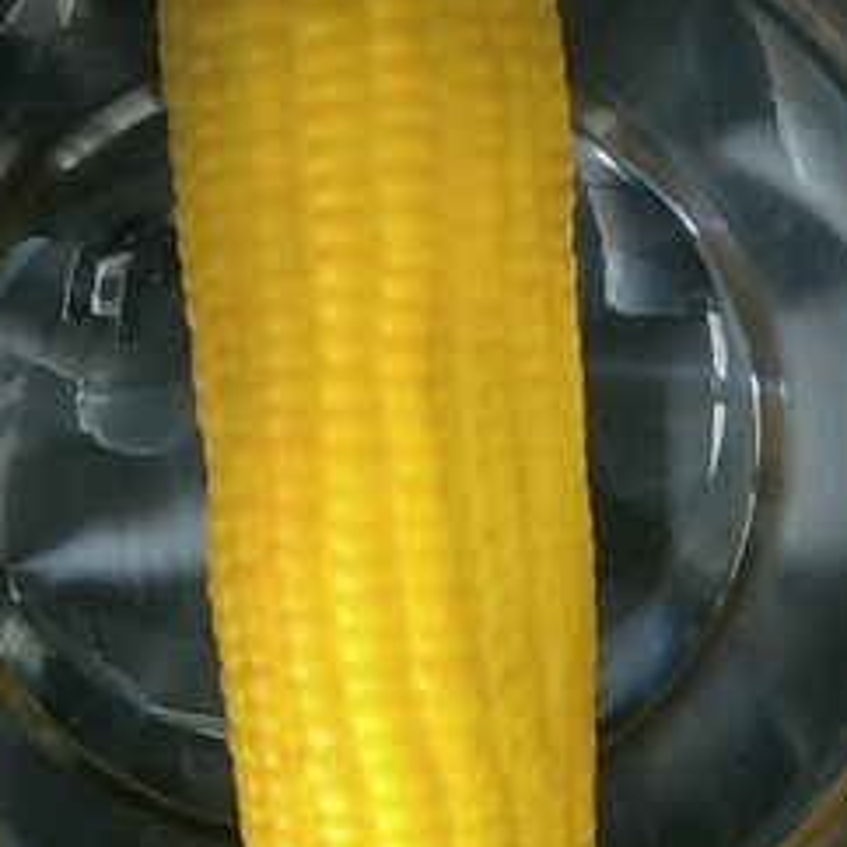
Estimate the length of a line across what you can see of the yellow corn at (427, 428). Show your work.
Physical span: about 4.3 cm
Edges: (208, 449), (577, 415)
Apparent span = sqrt((577 - 208)^2 + (449 - 415)^2) = 371 px
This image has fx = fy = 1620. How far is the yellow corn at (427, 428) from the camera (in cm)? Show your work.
Distance from the camera = focal length * physical span / apparent span = 1620 * 4.3 / 371 = 18.8 cm
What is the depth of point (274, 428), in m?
0.181
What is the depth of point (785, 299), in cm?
24.2
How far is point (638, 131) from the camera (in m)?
0.236
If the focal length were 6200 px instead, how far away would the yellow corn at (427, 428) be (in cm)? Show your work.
Distance from the camera = focal length * physical span / apparent span = 6200 * 4.3 / 371 = 71.9 cm
